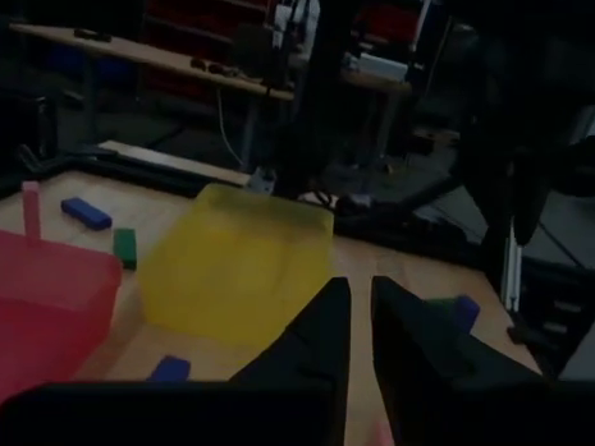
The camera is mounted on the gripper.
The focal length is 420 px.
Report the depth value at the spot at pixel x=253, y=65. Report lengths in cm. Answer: 288.7cm
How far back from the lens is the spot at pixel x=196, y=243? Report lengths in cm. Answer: 55.6cm
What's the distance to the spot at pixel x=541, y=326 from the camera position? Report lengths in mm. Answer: 709mm
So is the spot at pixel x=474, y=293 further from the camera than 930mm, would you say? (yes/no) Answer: No
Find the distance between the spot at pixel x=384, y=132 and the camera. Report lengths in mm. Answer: 2950mm
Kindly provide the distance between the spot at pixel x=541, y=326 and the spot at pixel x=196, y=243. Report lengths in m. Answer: 0.610m
